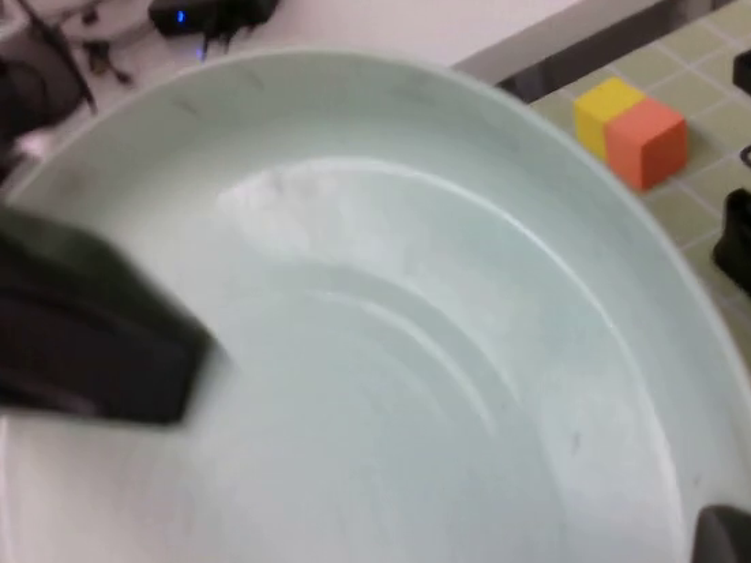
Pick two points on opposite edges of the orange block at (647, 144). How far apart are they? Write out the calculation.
Real span ≈ 5.0 cm
Edge pixels: (626, 110), (668, 177)
Span in the image = √((668 - 626)² + (177 - 110)²) = 79 px
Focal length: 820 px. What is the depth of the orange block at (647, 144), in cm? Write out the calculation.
Depth = focal length × real span / span in the image = 820 × 5.0 / 79 = 51.9 cm
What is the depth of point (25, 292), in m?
0.153
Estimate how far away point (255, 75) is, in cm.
15.3
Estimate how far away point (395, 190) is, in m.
0.158
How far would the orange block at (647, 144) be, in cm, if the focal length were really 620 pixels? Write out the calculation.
Depth = focal length × real span / span in the image = 620 × 5.0 / 79 = 39.2 cm
